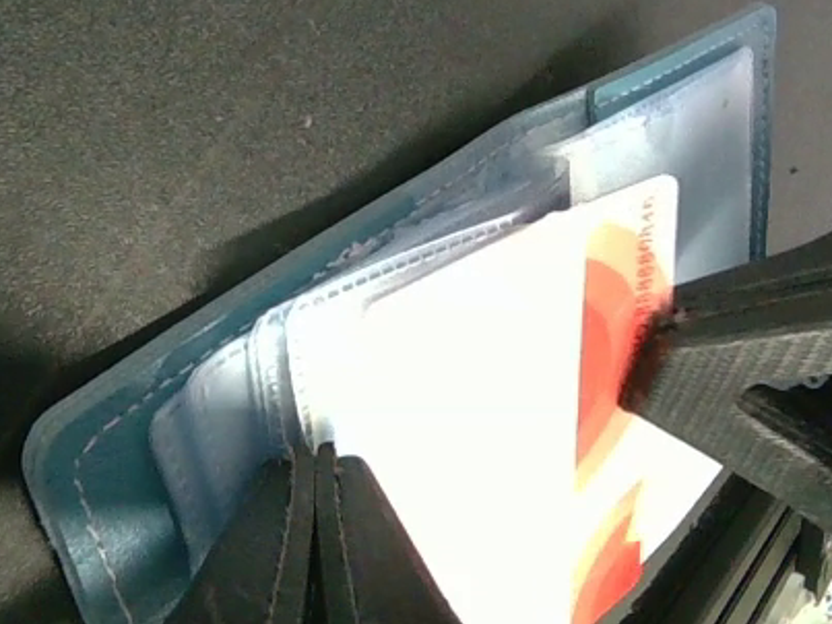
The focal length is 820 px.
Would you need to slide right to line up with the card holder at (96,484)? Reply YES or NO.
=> NO
